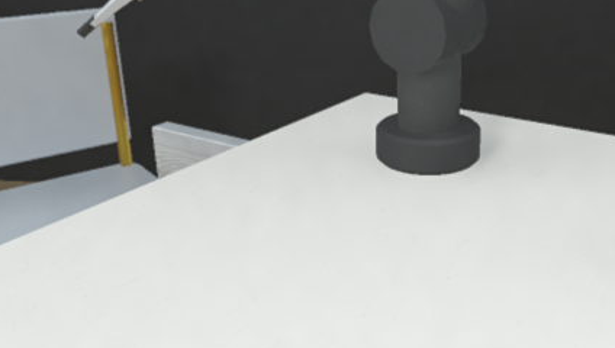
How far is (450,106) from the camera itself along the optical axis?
675 mm

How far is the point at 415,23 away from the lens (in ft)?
2.073

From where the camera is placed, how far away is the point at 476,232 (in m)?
0.564

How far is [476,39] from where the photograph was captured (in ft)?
2.215

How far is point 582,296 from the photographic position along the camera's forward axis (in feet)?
1.540

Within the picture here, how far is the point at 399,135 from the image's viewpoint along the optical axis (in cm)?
67.9

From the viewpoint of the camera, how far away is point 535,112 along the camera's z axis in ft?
8.366
